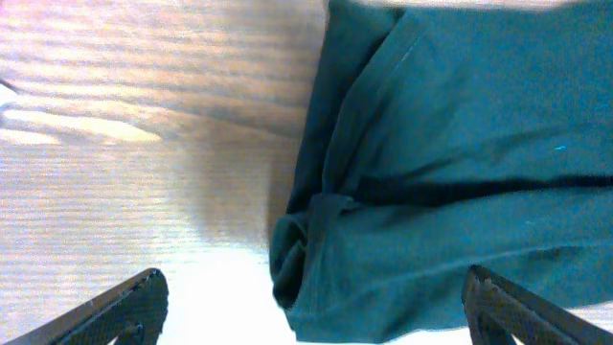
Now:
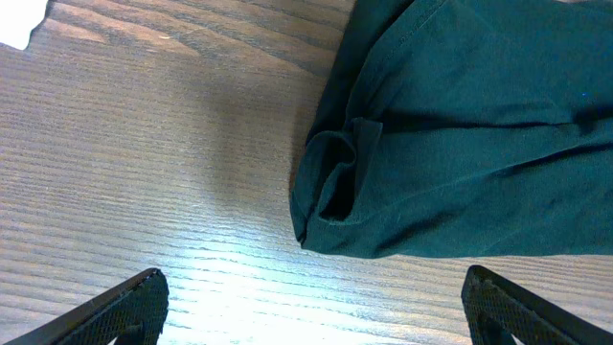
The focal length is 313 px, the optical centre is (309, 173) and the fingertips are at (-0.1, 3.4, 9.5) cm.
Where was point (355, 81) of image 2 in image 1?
[330, 142]
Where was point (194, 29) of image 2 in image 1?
[152, 112]
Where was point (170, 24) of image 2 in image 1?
[126, 111]
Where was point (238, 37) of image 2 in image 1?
[199, 112]
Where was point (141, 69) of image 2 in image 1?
[100, 165]
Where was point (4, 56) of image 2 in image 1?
out of view
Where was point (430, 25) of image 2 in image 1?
[408, 61]
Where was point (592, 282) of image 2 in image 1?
out of view
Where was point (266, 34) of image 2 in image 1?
[230, 104]
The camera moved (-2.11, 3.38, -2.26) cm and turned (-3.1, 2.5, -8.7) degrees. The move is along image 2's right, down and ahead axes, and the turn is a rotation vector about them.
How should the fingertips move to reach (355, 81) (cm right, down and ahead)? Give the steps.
Same point in image 1: (330, 142)
Lens distortion: small
With the camera's turn undone = (330, 142) rotated by (3.1, -2.5, 8.7) degrees = (322, 127)
Shift in y = 127 − 81 = 46 px
Pixels from centre = 127 − 173 = -46 px
Depth = (focal length × move down − pixels from centre × move ahead) / shift = (313 × 3.38 − (-46) × (-2.26)) / 46 = (1057.94 − 103.96) / 46 = 953.98 / 46 = 20.7 cm
Right of the camera = (x − centre x) × depth / focal length = (355 − 309) × 20.7 / 313 = 3.0 cm
Down from the camera = (y − centre y) × depth / focal length = (81 − 173) × 20.7 / 313 = -6.1 cm
Offset = (right, down, depth) − fingertips = (3.0, -6.1, 20.7) − (-0.1, 3.4, 9.5) = (3.1, -9.5, 11.2) cm
Would the fingertips close on that exact spot? no
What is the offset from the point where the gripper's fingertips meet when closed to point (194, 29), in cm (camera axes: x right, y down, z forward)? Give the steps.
Same point in image 1: (152, 112)
Lens distortion: small
With the camera's turn undone = (152, 112) rotated by (3.1, -2.5, 8.7) degrees = (145, 68)
Shift in x = 145 − 194 = -49 px
Pixels from centre = 145 − 309 = -164 px
Depth = (focal length × move right − pixels from centre × move ahead) / shift = (313 × (-2.11) − (-164) × (-2.26)) / (-49) = (-660.43 − 370.64) / (-49) = -1031.07 / (-49) = 21.0 cm
Right of the camera ≈ -7.8 cm
Down from the camera ≈ -9.8 cm
Offset = (right, down, depth) − fingertips = (-7.8, -9.8, 21.0) − (-0.1, 3.4, 9.5) = (-7.7, -13.2, 11.5) cm
Would the fingertips close on that exact spot? no
